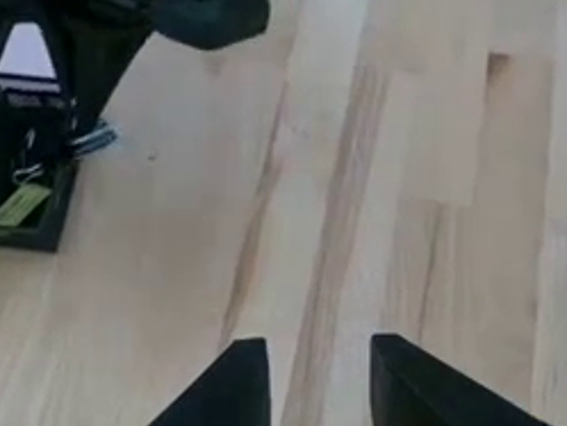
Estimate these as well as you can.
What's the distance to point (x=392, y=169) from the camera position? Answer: 0.508 meters
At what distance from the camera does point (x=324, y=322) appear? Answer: 0.459 meters
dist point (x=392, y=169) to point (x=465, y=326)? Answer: 0.118 meters
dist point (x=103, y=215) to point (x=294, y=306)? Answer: 0.144 meters
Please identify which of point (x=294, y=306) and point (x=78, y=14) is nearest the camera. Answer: Point (x=78, y=14)
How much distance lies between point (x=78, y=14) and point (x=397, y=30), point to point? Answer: 0.280 meters
